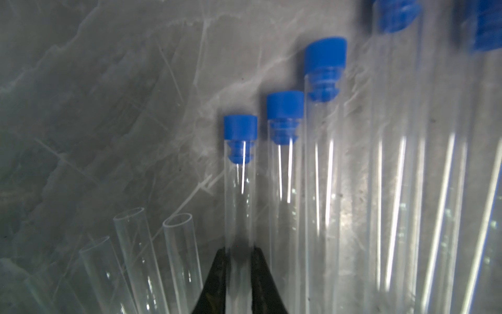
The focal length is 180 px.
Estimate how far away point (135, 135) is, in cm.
9.8
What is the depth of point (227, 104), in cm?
8.7
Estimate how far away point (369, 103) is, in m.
0.08
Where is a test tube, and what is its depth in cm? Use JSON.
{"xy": [241, 125], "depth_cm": 8.0}
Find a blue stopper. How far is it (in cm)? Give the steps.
Location: (285, 102)
Endpoints: (285, 91), (285, 144)
Apparent span = 144 - 91 = 53 px
Physical span ≈ 2.3 cm
Distance from the camera = focal length * physical span / apparent span = 180 * 2.3 / 53 = 7.8 cm
